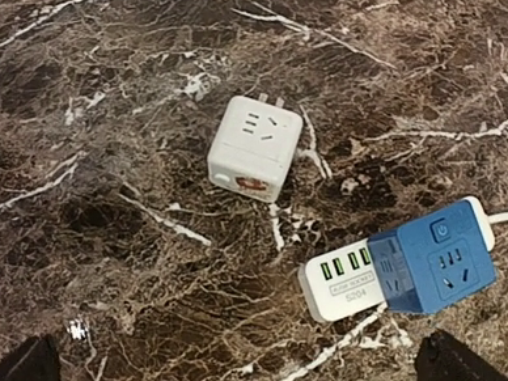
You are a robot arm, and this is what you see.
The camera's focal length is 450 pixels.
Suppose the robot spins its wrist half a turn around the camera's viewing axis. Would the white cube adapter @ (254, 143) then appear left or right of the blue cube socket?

right

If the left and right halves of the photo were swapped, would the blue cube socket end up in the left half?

yes

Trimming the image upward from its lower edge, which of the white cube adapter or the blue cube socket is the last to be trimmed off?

the white cube adapter

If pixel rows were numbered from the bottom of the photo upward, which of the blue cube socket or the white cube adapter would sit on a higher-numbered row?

the white cube adapter

